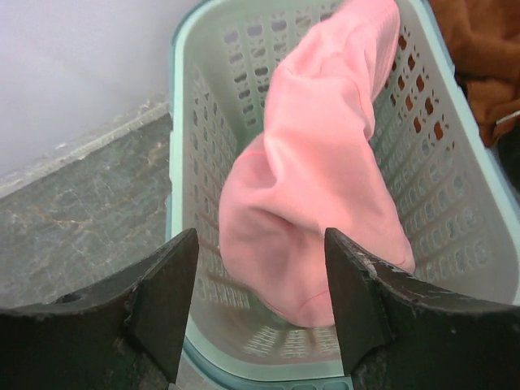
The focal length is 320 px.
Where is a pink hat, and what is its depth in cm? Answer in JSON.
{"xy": [307, 178], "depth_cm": 15.9}
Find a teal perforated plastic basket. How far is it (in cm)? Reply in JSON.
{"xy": [457, 206], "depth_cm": 21.0}
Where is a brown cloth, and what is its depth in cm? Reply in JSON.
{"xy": [479, 28], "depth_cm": 36.1}
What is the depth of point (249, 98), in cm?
35.1
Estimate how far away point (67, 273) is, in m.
0.36
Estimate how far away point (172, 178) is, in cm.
20.5
